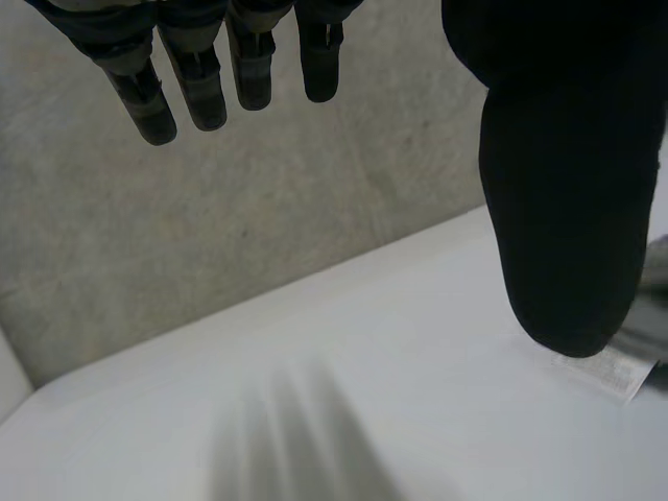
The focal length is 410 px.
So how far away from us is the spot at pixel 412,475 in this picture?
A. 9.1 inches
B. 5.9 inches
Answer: A
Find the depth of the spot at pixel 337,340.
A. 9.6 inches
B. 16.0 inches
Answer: B
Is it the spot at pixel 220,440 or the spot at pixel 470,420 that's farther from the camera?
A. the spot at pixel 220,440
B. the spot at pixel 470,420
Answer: A
